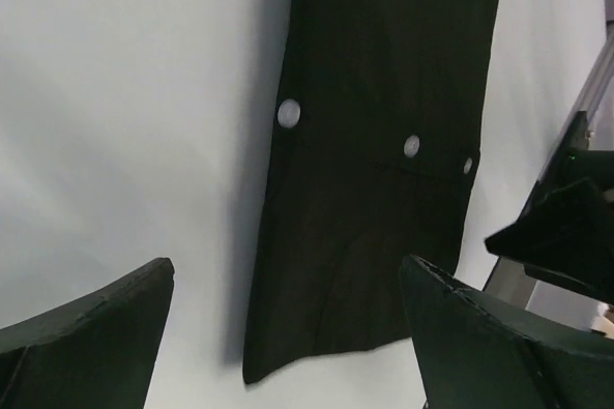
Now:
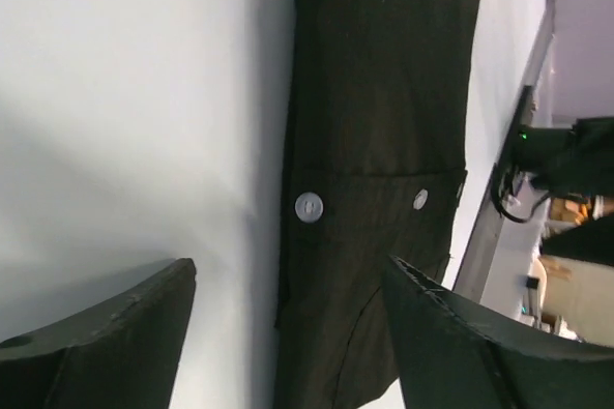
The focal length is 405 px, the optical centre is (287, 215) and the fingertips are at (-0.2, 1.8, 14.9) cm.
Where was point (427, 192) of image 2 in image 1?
[419, 138]
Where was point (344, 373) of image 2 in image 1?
[328, 310]
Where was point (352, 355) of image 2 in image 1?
[337, 295]
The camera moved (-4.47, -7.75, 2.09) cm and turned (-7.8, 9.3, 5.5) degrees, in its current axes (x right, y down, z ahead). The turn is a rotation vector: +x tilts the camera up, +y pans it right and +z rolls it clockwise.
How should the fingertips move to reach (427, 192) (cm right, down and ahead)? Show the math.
In image 1: (419, 138)
Lens distortion: small
Corrected for the turn = (419, 138) rotated by (7.8, -9.3, -5.5) degrees = (342, 74)
Shift in y = 74 - 192 = -118 px
Pixels from centre = 74 - 215 = -141 px
Depth = (focal length * move down - pixels from centre * move ahead) / shift = (405 * (-7.75) - (-141) * 2.09) / (-118) = (-3138.75 - (-294.69)) / (-118) = -2844.06 / (-118) = 24.1 cm
Right of the camera = (x - centre x) * depth / focal length = (427 - 287) * 24.1 / 405 = 8.3 cm
Down from the camera = (y - centre y) * depth / focal length = (192 - 215) * 24.1 / 405 = -1.4 cm
Offset = (right, down, depth) - fingertips = (8.3, -1.4, 24.1) - (-0.2, 1.8, 14.9) = (8.5, -3.2, 9.2) cm
Between the fingers? no
